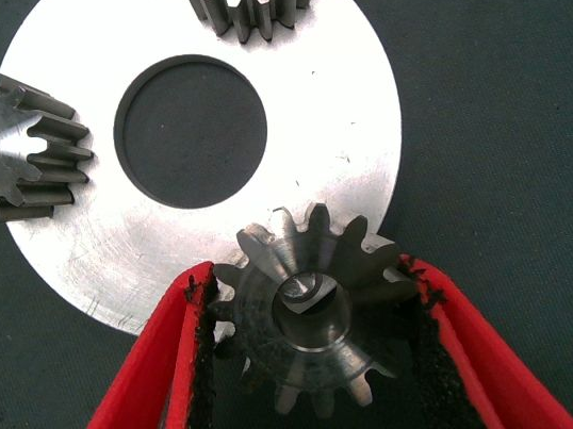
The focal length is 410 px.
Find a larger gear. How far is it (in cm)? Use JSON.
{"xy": [311, 280], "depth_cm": 8.9}
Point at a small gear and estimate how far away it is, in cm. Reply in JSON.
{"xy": [3, 152], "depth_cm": 11.3}
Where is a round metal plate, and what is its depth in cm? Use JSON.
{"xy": [119, 16], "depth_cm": 14.0}
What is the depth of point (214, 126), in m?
0.14
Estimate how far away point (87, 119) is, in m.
0.14
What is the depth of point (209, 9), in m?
0.12
